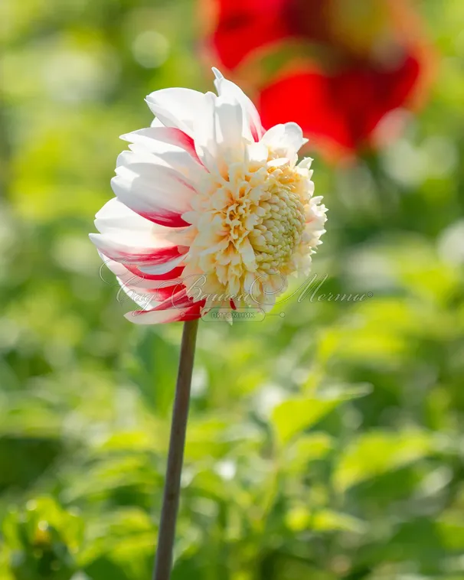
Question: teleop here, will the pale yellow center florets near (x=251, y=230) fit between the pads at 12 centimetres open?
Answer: yes

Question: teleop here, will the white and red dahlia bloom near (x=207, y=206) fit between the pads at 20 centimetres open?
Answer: yes

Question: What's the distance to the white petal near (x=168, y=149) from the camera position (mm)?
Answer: 482 millimetres

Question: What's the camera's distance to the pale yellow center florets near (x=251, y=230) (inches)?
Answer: 19.3 inches

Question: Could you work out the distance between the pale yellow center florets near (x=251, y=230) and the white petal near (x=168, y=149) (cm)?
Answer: 4.2 centimetres

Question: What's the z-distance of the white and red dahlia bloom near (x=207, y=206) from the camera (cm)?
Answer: 48.6 centimetres

